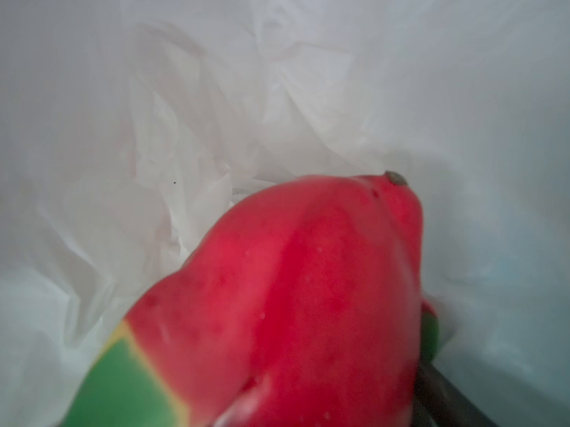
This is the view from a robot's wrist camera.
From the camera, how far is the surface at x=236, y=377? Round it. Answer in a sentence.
Relative to the camera, the surface at x=236, y=377 sits at a depth of 5 centimeters.
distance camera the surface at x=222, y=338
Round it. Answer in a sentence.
Seen from the camera, the surface at x=222, y=338 lies at a depth of 5 centimeters.
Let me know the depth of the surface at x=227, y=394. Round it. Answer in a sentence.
The camera depth at the surface at x=227, y=394 is 5 centimeters.
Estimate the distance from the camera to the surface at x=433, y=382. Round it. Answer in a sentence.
The estimated depth of the surface at x=433, y=382 from the camera is 6 centimeters.
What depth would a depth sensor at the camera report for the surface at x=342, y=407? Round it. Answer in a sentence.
The depth of the surface at x=342, y=407 is 5 centimeters.
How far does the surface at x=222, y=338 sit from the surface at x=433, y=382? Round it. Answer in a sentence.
The surface at x=222, y=338 lies at a distance from the surface at x=433, y=382 of about 6 centimeters.
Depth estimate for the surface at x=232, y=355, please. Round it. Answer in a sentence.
In this image, the depth of the surface at x=232, y=355 is roughly 5 centimeters.
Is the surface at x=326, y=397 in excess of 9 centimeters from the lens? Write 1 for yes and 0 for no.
0
